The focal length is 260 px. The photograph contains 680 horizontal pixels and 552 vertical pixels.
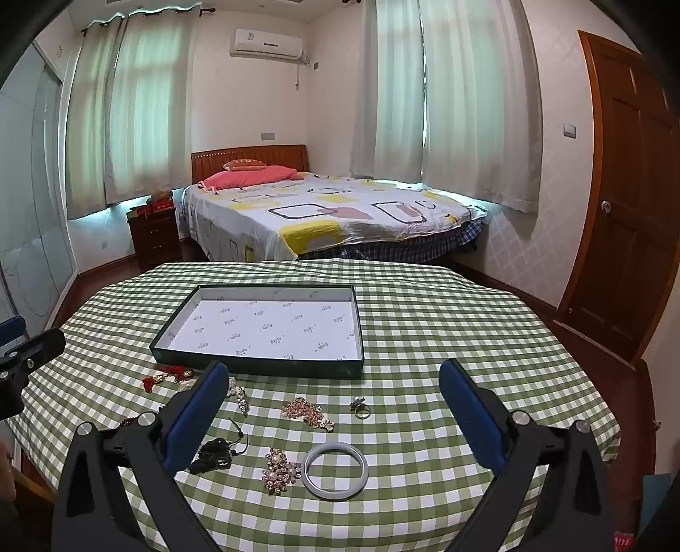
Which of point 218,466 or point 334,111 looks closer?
point 218,466

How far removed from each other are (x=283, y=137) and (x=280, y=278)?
275.9cm

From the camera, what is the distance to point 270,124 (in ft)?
8.133

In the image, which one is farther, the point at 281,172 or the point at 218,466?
the point at 281,172

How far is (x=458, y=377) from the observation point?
0.298 feet

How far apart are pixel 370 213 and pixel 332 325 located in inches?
28.85

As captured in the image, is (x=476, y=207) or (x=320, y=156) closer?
(x=476, y=207)

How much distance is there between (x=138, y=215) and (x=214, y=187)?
73.1cm

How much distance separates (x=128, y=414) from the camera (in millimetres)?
252

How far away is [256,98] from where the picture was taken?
223.4cm

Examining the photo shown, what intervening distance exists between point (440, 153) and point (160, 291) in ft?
6.048

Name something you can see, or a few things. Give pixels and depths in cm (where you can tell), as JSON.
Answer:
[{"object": "pearl brooch", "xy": [279, 470], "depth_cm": 21.4}, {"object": "black charm", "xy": [213, 457], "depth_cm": 22.0}, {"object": "white bangle", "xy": [336, 470]}, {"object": "ring", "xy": [361, 408]}, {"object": "dark green tray", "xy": [255, 367], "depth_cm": 33.9}]

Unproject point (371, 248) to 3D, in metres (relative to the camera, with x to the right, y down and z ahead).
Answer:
(0.148, -0.164, 0.961)

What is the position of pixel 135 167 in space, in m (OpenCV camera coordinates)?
(-1.857, -1.178, 1.725)

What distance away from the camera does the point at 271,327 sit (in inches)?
17.66

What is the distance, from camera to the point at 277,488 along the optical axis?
0.204 meters

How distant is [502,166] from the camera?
1237 millimetres

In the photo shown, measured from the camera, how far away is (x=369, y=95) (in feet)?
5.879
